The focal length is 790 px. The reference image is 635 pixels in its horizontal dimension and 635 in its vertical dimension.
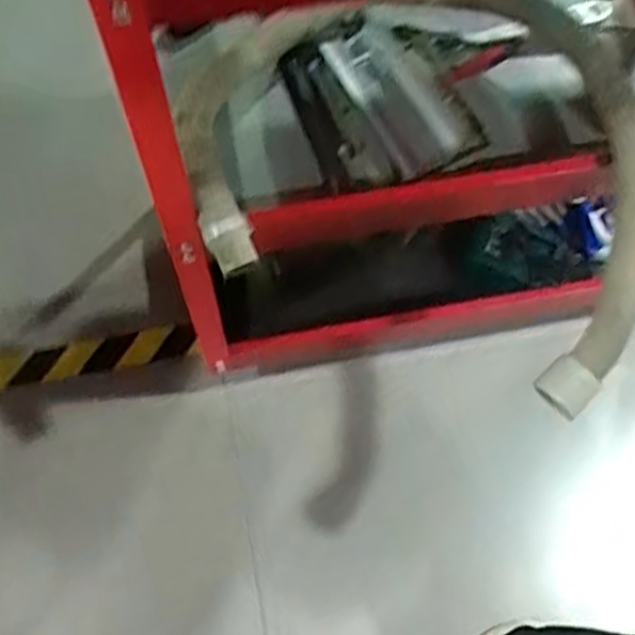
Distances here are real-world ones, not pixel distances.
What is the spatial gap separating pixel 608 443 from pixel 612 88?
544mm

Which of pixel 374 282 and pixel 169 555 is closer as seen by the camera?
pixel 374 282

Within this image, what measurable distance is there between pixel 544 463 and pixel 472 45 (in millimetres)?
544

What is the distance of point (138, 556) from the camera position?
1027 millimetres

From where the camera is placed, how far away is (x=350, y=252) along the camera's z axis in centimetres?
88.9

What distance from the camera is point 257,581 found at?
98.7cm

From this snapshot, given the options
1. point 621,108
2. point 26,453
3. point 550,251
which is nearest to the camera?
point 621,108

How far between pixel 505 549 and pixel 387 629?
178 mm

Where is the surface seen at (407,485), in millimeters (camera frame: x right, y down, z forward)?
(110, 206, 971)

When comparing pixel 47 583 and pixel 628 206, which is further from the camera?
pixel 47 583

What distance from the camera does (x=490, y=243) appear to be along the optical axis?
89.9cm

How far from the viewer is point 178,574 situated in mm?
1027

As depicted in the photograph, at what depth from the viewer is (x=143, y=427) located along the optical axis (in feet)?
3.331

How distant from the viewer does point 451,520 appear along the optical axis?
3.203ft

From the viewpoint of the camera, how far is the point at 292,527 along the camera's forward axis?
1.005m

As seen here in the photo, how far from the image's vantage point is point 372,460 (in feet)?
3.229

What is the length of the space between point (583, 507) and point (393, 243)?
0.426m

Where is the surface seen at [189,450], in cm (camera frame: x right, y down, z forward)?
(-16.6, 17.3, 102.5)

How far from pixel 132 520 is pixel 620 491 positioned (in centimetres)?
62.6

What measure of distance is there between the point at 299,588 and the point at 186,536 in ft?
0.546

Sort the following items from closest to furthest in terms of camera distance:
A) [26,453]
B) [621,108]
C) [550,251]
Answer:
[621,108] < [550,251] < [26,453]

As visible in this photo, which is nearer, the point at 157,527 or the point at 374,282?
the point at 374,282

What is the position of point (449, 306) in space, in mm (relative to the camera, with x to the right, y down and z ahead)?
(156, -13, 936)
